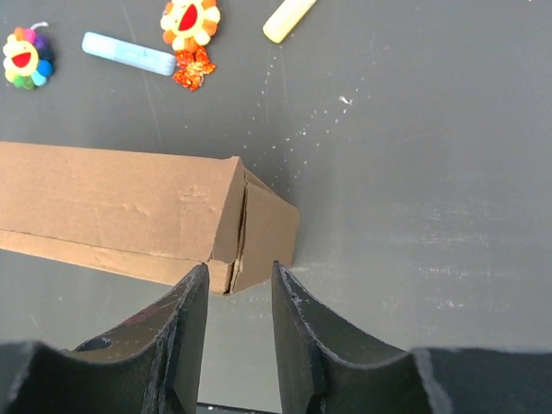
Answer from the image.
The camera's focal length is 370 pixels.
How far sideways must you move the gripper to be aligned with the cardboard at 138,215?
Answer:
5.4 cm left
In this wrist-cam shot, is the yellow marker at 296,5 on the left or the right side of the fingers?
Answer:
right
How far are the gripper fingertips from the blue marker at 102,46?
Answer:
38.3 cm
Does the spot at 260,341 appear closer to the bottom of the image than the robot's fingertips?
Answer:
yes
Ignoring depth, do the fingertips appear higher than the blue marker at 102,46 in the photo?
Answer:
no
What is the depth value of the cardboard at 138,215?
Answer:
19.4 cm
